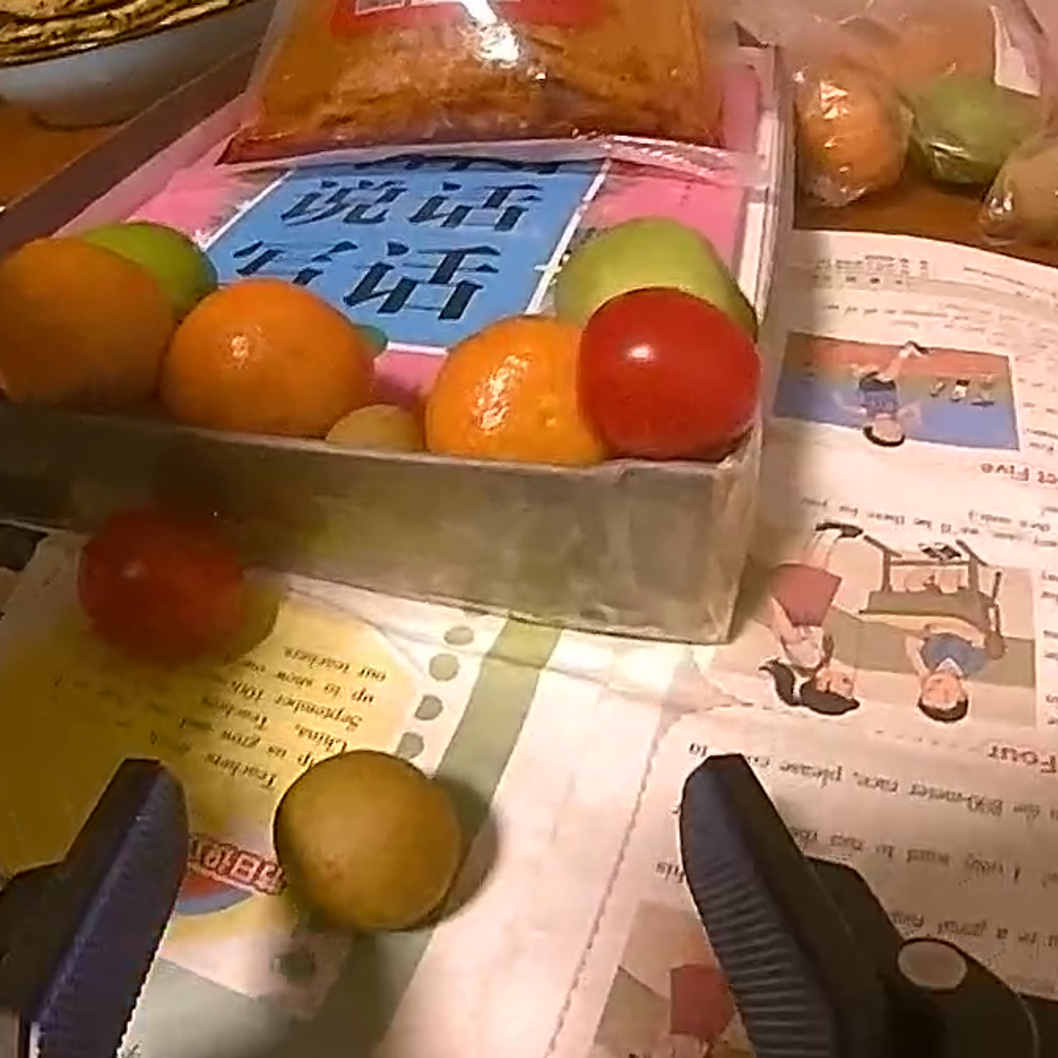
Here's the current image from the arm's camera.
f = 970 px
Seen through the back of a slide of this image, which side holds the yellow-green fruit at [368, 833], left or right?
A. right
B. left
A. right
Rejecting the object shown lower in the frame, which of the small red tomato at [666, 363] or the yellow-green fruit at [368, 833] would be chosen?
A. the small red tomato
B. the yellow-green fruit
A. the small red tomato
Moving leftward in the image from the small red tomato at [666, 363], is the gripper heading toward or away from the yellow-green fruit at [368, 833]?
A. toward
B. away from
A. toward
